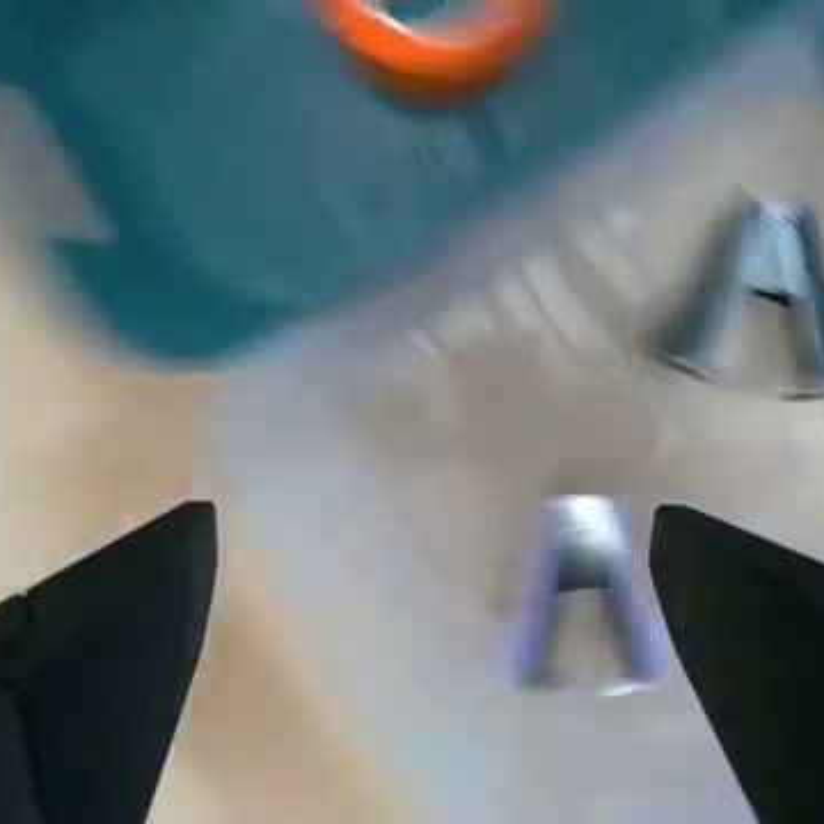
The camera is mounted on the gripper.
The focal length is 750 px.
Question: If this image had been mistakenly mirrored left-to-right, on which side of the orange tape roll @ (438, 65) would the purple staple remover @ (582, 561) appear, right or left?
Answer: Left

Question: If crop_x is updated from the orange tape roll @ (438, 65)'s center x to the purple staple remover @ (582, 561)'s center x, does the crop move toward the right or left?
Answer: Right

